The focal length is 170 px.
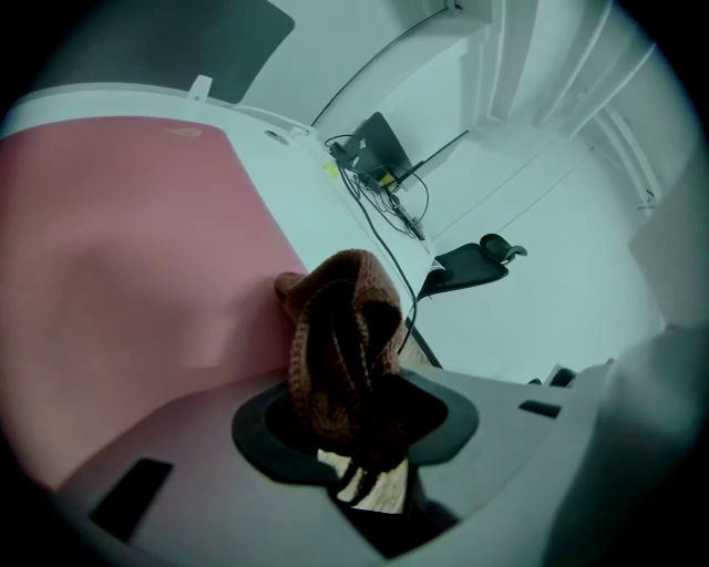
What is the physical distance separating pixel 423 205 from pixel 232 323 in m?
1.673

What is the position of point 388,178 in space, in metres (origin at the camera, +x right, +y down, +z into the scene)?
(0.206, -0.626, 0.902)

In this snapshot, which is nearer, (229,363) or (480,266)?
(229,363)

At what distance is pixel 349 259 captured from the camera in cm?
9.1

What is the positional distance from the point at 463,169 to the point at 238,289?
1784 millimetres

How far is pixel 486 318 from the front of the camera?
4.624ft

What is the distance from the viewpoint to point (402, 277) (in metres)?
0.317

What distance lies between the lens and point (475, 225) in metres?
1.254

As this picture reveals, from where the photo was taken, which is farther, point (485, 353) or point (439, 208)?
point (485, 353)

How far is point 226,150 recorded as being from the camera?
0.511 feet

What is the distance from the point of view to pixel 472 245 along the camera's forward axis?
3.067 feet

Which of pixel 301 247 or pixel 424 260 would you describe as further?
pixel 424 260

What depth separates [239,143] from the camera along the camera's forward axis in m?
0.188

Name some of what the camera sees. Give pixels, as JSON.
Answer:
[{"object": "cloth", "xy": [338, 328]}]

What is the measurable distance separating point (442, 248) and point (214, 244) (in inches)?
65.49

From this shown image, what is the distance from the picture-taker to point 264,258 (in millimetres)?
128

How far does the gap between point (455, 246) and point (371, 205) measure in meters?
1.247

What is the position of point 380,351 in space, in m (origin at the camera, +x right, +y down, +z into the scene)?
(0.013, 0.033, 0.076)
